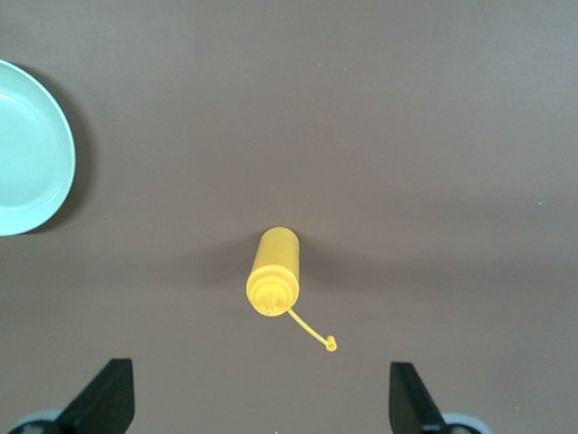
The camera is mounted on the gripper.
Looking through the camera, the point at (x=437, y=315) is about 54.5 centimetres away.
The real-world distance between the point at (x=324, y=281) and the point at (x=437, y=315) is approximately 14.9 centimetres.
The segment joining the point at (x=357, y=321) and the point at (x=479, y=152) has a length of 25.0 centimetres.
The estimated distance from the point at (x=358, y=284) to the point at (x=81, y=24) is 42.7 centimetres.
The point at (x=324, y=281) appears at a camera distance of 53.6 centimetres.
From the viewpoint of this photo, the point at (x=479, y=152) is 49.0 centimetres away.
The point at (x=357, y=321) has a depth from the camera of 55.0 centimetres.
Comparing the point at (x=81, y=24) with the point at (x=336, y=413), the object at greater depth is the point at (x=336, y=413).
